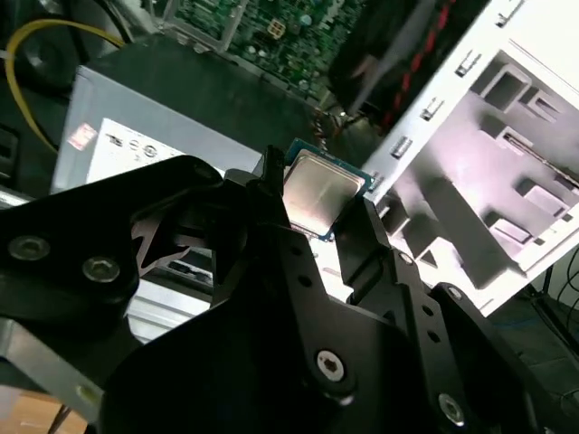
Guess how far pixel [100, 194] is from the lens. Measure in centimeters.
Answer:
8.2 cm
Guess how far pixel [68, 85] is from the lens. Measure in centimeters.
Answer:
31.0 cm
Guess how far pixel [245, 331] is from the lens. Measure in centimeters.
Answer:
7.2 cm
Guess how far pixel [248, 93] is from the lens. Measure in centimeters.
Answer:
25.6 cm
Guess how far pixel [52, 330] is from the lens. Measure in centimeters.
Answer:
6.2 cm
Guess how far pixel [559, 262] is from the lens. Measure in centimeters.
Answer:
140.0 cm
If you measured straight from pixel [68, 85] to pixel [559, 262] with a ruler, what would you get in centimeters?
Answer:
169.7 cm
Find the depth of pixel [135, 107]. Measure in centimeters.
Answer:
17.3 cm
